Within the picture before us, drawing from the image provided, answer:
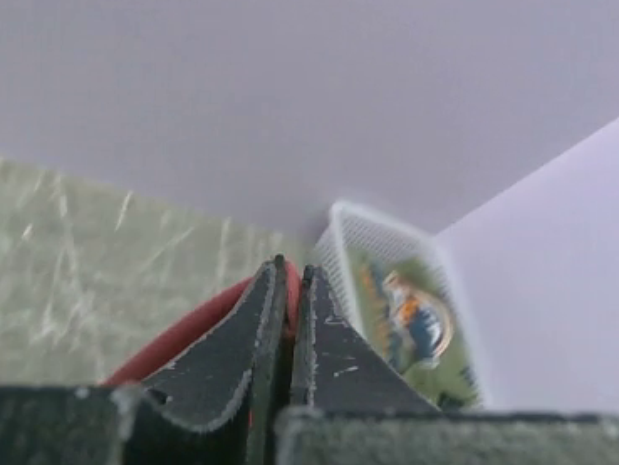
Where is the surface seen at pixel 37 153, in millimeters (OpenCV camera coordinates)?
(-305, -89, 740)

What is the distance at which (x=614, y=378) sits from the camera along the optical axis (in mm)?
843

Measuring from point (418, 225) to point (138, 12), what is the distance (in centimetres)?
59.7

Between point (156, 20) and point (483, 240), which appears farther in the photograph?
point (483, 240)

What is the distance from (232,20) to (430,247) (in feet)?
1.869

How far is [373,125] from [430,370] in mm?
368

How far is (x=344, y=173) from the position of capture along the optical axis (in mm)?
895

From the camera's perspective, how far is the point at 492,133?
0.880 m

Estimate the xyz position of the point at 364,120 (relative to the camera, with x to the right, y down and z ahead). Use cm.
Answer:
(6.8, -13.9, 80.2)

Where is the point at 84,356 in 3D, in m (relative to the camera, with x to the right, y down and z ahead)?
(-0.226, 0.124, 0.673)

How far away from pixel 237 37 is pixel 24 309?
34.1 centimetres

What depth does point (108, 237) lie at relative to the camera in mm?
766

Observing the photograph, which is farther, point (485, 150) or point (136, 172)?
point (485, 150)

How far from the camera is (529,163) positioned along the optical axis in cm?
96.3

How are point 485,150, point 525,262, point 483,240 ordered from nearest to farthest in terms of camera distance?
point 485,150 < point 525,262 < point 483,240

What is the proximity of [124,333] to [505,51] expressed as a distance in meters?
0.533

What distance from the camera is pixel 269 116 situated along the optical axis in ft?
2.501

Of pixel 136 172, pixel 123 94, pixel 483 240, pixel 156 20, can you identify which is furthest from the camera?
pixel 483 240

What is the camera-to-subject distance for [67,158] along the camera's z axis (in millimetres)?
758

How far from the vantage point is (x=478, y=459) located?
0.032 meters

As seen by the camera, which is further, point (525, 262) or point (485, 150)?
point (525, 262)

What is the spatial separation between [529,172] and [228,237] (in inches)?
18.19

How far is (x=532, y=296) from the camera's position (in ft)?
3.125
